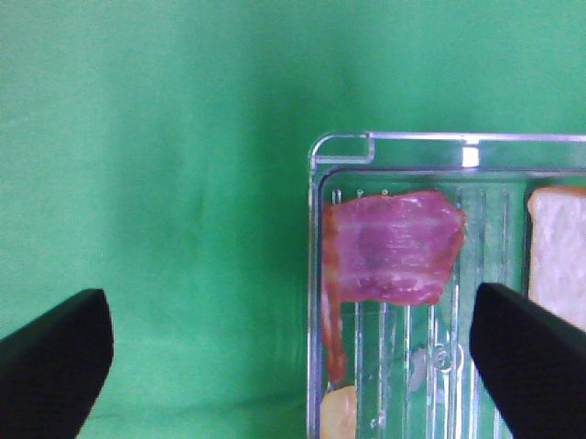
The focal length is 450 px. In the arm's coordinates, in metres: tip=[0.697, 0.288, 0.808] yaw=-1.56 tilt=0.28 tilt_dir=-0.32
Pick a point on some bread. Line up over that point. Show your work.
Bread: at (556, 208)
Going straight down, the gripper lands at: (271, 253)
Gap right in the picture ~ 0.115 m
Gap up in the picture ~ 0.023 m
Picture right, in the arm's axes = (cos(yaw), sin(yaw)) = (cos(-1.56), sin(-1.56)) = (0.011, -1.000)
Picture up, in the arm's axes = (-sin(yaw), cos(yaw)) = (1.000, 0.011)
Move = gap right * picture right + gap up * picture up = 0.115 * (0.011, -1.000) + 0.023 * (1.000, 0.011) = (0.024, -0.115) m
Goal = tip + move = (0.697, 0.288) + (0.024, -0.115) = (0.721, 0.173) m
Length of the move = sqrt(0.024**2 + (-0.115)**2) = 0.117 m
Already lined up (within 0.02 m)? 0.117 >= 0.02, so no
